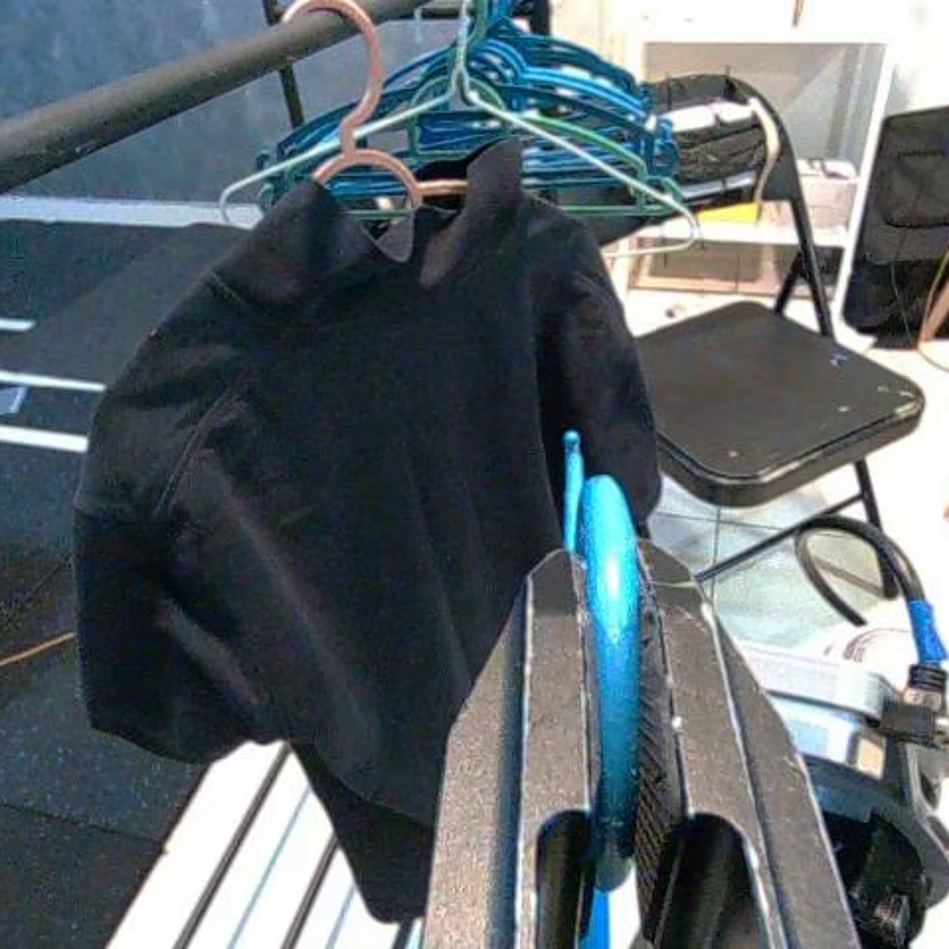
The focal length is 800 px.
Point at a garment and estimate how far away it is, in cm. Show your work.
Pixel: (317, 513)
Edges: (167, 753), (550, 205)
Span in the image = √((550 - 167)² + (753 - 205)²) = 669 px
Actual span ≈ 42.3 cm
Distance = focal length × actual span / span in the image = 800 × 42.3 / 669 = 50.6 cm
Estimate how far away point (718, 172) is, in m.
0.977
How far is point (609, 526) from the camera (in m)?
0.097
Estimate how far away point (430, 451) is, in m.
0.537
